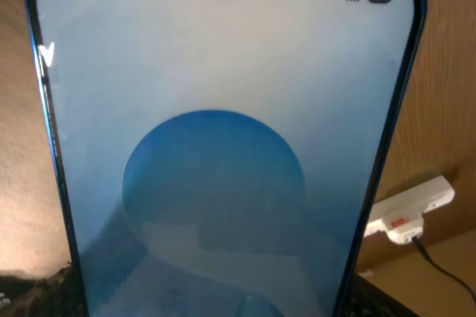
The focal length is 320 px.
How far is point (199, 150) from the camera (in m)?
0.072
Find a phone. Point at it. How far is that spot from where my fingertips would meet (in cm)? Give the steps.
Where the fingertips would meet: at (213, 287), depth ≈ 9.5 cm
Phone: at (221, 101), depth ≈ 6.6 cm
Ahead = object depth − fingertip depth = 6.6 − 9.5 = -2.9 cm
Right of the fingertips ≈ 0.2 cm
Down from the fingertips ≈ -4.9 cm
Straight-line distance = √(ahead² + right² + down²) = √((-2.9)² + 0.2² + (-4.9)²) = 5.7 cm
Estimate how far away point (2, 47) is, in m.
0.177
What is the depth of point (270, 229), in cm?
7.9
